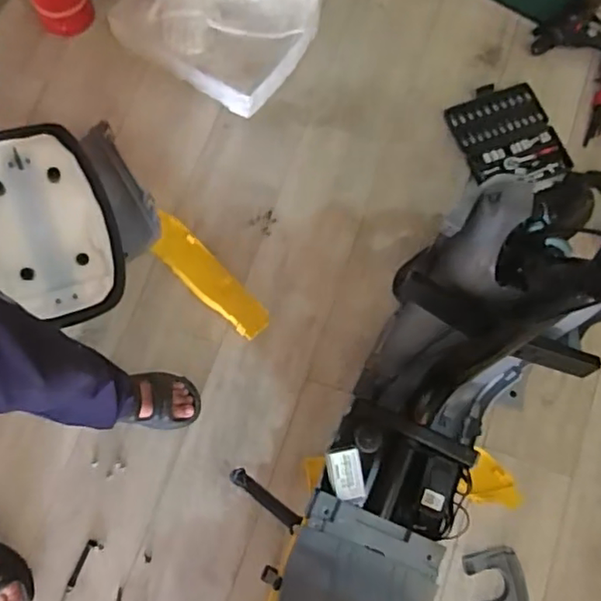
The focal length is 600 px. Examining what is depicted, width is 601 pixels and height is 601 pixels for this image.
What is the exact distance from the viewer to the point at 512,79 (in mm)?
1466

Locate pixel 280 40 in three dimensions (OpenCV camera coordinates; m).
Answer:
(-0.046, -0.584, 1.402)

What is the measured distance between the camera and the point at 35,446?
1208 millimetres

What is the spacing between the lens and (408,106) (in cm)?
146.5

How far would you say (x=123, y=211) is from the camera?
1240mm

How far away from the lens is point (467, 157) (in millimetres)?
1430

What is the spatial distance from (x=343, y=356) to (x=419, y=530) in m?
0.419

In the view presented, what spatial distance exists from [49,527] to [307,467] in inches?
20.89

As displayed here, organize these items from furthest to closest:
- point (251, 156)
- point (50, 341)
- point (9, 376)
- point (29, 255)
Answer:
point (251, 156) > point (29, 255) > point (50, 341) > point (9, 376)

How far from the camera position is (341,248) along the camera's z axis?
135.2cm

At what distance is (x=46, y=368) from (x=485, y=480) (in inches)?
34.42

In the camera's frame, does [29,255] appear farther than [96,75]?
No

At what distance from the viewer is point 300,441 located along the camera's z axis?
4.089 feet

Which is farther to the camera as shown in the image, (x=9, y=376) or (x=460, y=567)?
(x=460, y=567)

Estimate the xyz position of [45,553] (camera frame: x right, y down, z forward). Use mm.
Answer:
(-507, 503, 1154)

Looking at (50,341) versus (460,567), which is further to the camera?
(460,567)

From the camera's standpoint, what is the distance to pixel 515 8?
1.559 meters

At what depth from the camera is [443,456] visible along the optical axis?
1004 mm

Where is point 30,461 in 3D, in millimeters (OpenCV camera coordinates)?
(-551, 329, 1196)

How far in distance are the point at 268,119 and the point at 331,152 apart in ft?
0.546

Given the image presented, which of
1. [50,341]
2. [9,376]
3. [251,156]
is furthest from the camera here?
[251,156]

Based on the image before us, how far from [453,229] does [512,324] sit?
0.152 meters

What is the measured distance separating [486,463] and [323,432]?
0.338 metres
